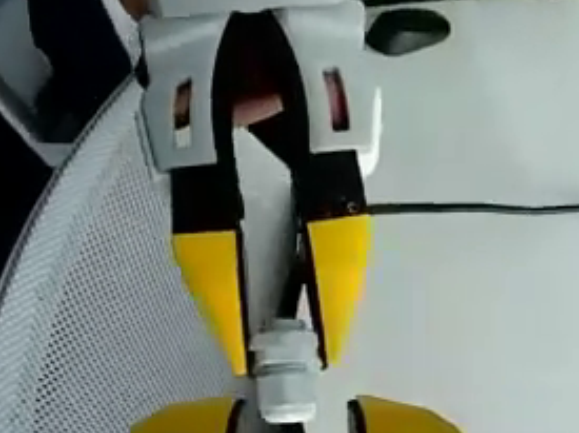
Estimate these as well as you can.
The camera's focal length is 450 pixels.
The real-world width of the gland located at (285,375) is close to 20mm.
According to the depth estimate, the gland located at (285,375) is 123mm from the camera.
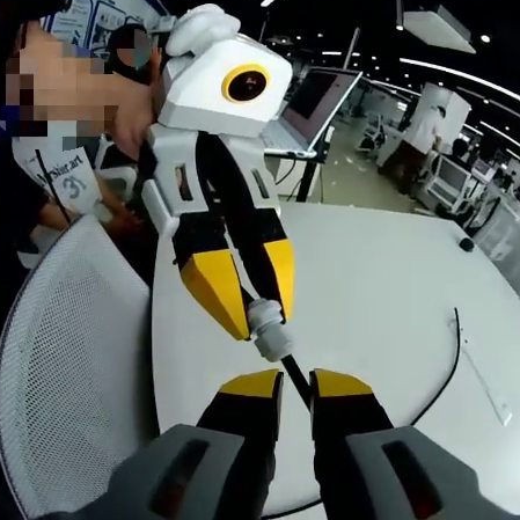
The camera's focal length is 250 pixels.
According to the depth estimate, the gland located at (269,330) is 120mm from the camera.
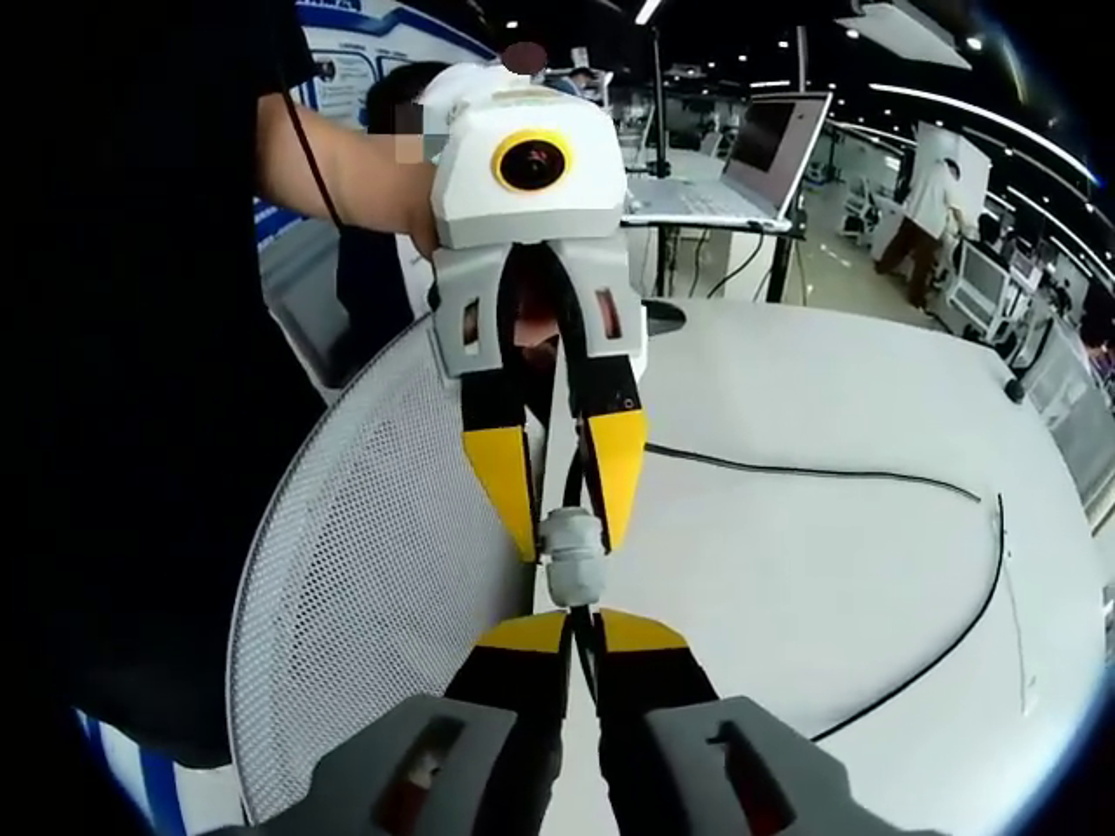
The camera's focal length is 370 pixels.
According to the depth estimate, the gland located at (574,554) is 113mm from the camera.
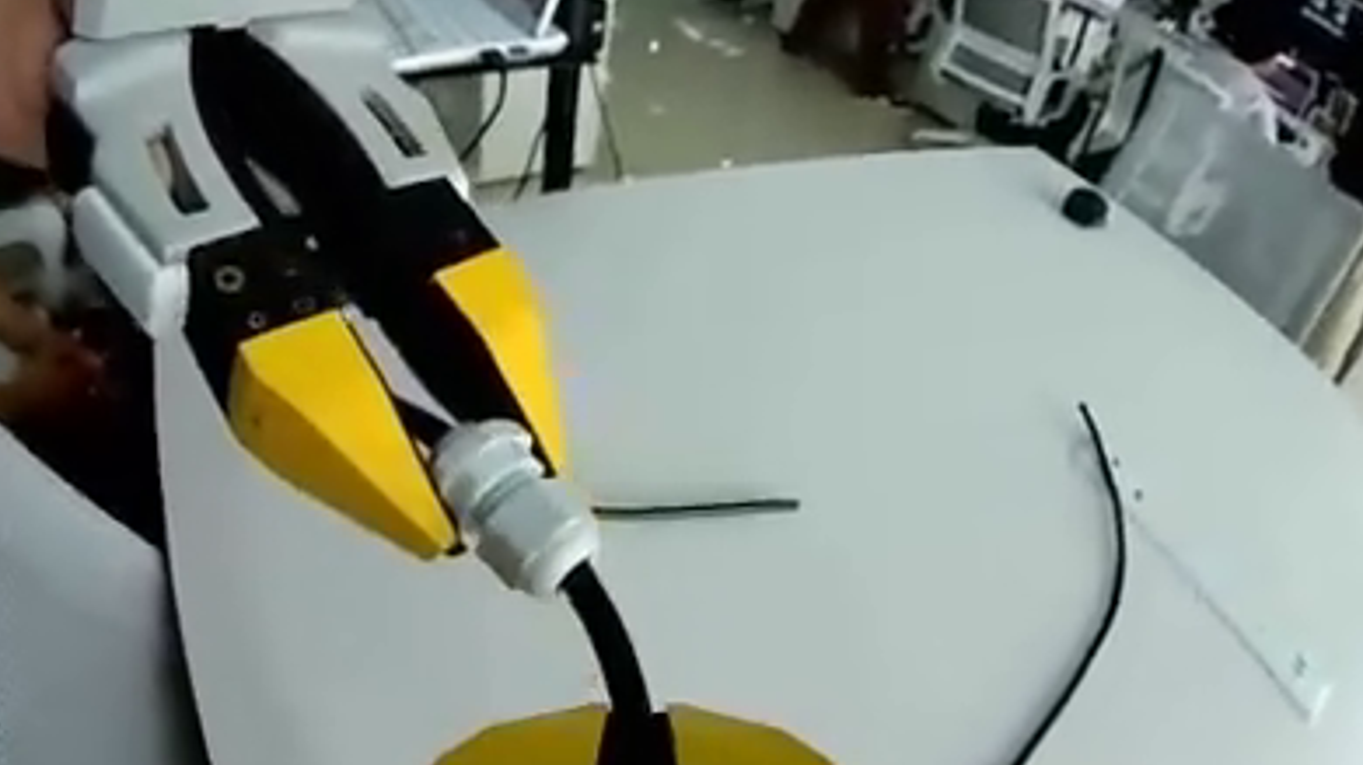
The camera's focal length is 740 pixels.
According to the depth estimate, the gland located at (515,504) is 123mm from the camera.
